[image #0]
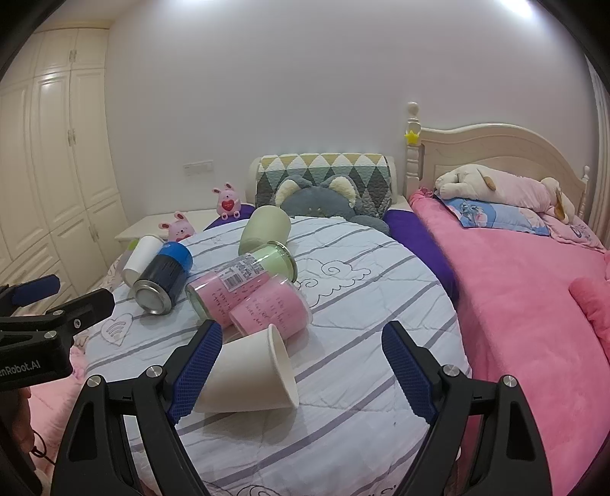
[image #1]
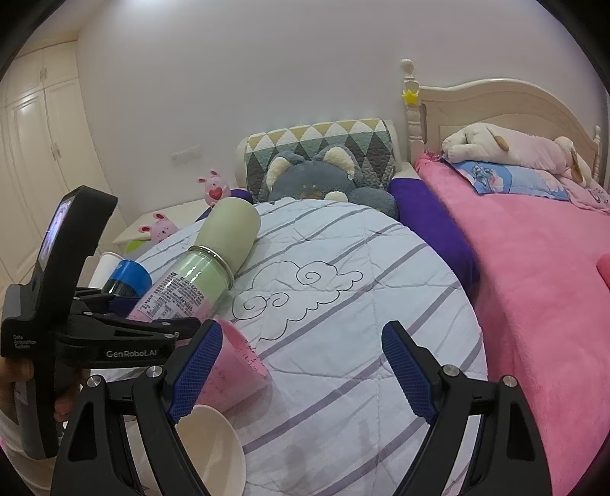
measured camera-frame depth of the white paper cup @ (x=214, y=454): 10.3 centimeters
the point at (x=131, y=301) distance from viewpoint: 19.0 centimeters
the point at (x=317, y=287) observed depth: 24.7 centimeters
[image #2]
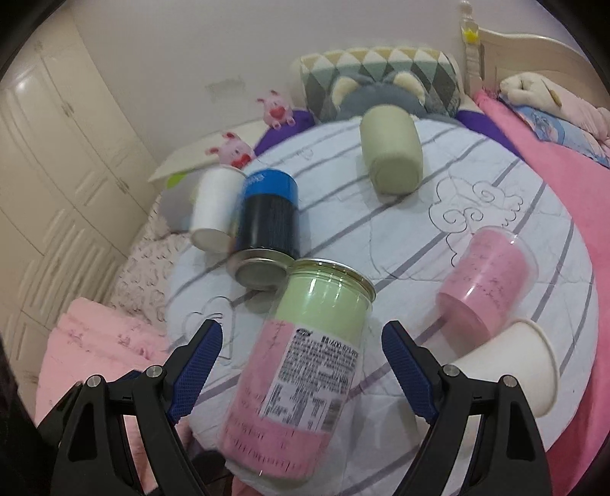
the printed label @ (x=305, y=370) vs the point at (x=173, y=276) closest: the printed label @ (x=305, y=370)
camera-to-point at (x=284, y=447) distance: 9.0 centimeters
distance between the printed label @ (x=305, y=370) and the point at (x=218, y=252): 19.0 centimeters
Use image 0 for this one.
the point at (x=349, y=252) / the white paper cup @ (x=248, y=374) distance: 29.3 centimeters
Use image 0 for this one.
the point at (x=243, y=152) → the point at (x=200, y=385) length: 137.1 centimeters
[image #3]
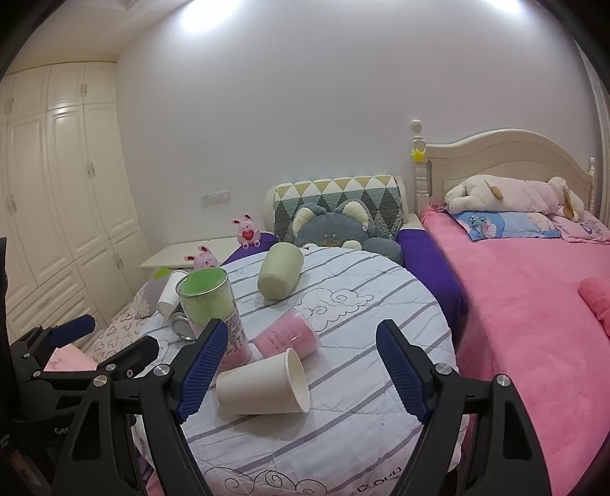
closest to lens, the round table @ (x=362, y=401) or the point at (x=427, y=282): the round table @ (x=362, y=401)
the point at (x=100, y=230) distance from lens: 135.8 centimeters
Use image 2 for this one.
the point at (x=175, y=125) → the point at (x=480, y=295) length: 178.6 centimeters
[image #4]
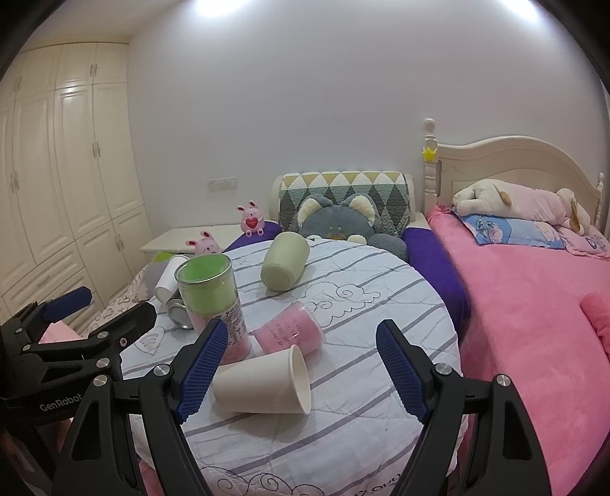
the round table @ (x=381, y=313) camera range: 33.0 centimeters
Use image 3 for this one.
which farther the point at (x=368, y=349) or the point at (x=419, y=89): the point at (x=419, y=89)
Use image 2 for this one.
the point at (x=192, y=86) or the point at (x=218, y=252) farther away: the point at (x=192, y=86)
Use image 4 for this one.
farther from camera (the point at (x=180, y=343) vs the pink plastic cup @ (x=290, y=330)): the point at (x=180, y=343)
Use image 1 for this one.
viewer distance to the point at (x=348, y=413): 13.8 centimeters
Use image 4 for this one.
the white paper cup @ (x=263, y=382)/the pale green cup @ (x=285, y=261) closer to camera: the white paper cup
